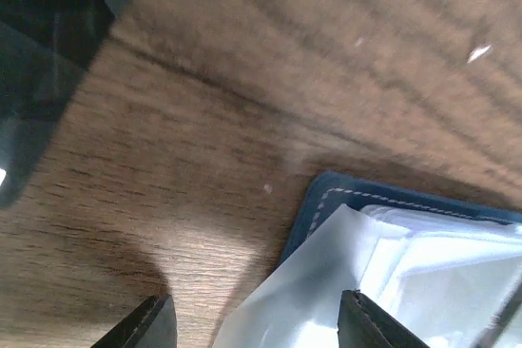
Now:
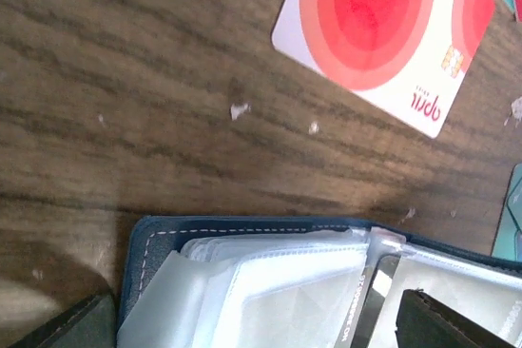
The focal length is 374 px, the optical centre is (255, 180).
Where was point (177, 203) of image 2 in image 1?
[396, 141]
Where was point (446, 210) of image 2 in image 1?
out of view
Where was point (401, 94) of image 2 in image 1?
out of view
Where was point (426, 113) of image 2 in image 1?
out of view
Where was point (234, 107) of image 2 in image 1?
[475, 49]
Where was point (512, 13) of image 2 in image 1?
out of view
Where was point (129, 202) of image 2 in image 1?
[358, 132]
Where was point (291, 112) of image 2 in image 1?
out of view
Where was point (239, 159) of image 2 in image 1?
[461, 106]
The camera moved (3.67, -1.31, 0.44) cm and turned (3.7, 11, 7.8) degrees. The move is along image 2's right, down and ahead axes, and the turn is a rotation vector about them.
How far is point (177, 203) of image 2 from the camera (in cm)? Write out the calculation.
In image 1: (396, 141)
Lens distortion: small
With the camera's turn undone = (396, 141) rotated by (-3.7, -11, -7.8) degrees = (314, 154)
Disparity in x = 314 - 177 = 137 px
Pixels from centre = 314 - 255 = 59 px
Depth = (focal length × move right - pixels from centre × move ahead) / disparity = (374 × 3.67 - 59 × 0.44) / 137 = (1372.58 - 25.96) / 137 = 1346.62 / 137 = 9.8 cm
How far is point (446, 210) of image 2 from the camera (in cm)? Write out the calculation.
In image 1: out of view, so can't triangulate
Depth by eye ≈ 16.8 cm
